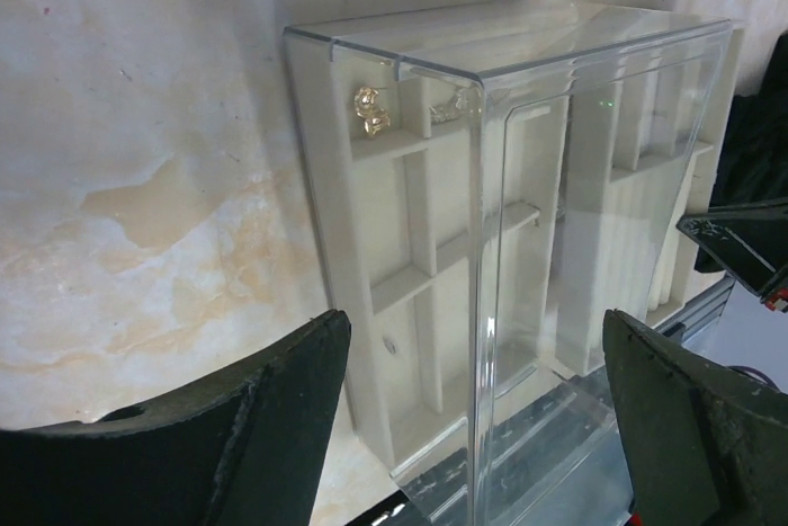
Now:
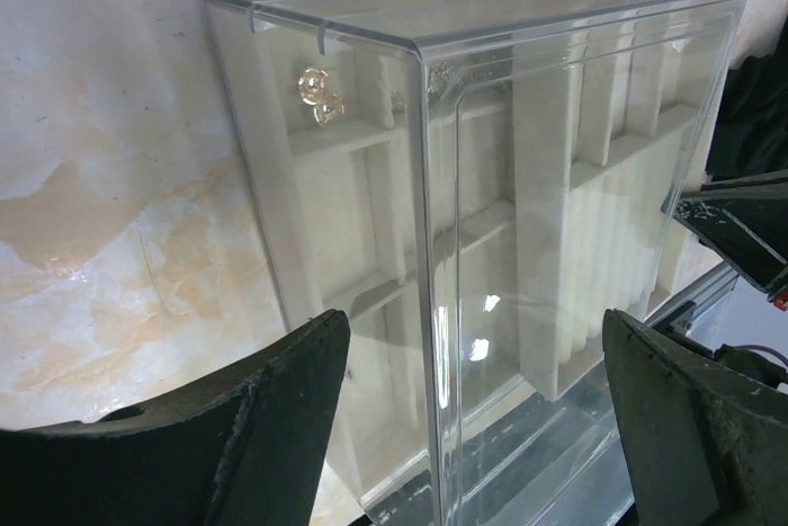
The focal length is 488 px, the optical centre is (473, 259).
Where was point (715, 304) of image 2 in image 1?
[703, 329]
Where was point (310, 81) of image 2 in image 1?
[363, 98]
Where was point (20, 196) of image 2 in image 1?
[135, 184]
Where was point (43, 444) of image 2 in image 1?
on the gripper
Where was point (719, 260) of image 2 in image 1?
[708, 285]
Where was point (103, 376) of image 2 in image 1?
[173, 347]
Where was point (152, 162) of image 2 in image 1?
[234, 162]
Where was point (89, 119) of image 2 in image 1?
[193, 124]
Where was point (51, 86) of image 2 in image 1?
[170, 96]
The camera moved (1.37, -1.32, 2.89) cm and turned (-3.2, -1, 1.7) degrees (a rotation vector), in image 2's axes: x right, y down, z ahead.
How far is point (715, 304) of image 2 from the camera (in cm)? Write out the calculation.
Same point in image 1: (703, 329)
Lens distortion: small
With the camera's turn undone = (703, 329) rotated by (3.2, 1, -1.7) degrees = (714, 295)
Parallax in y = 295 - 304 = -9 px, too small to triangulate
Depth by eye ~ 80.9 cm
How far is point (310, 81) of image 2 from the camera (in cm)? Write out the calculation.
Same point in image 1: (363, 98)
Lens distortion: small
With the camera's turn undone = (363, 98) rotated by (3.2, 1, -1.7) degrees = (365, 71)
Parallax in x = 365 - 310 = 55 px
Pixels from centre = 365 - 473 = -108 px
Depth = (focal length * move right - pixels from centre * move ahead) / parallax = (488 * 1.37 - (-108) * 2.89) / 55 = (668.56 - (-312.12)) / 55 = 980.68 / 55 = 17.8 cm
